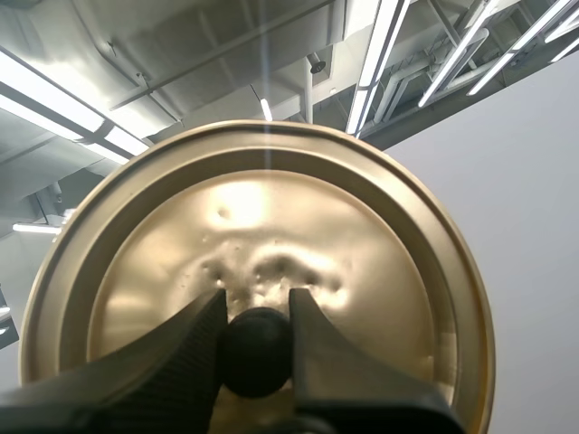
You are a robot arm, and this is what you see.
depth separation the point at column 103, row 38 to the point at column 1, row 165 (feet) = 1.8
depth separation the point at column 463, row 167 to the point at column 130, row 89 (feet) = 5.6
depth separation the point at column 23, row 87 to the point at column 161, row 116 (feet) = 5.5
depth at the point at column 46, row 151 (feet) = 8.0
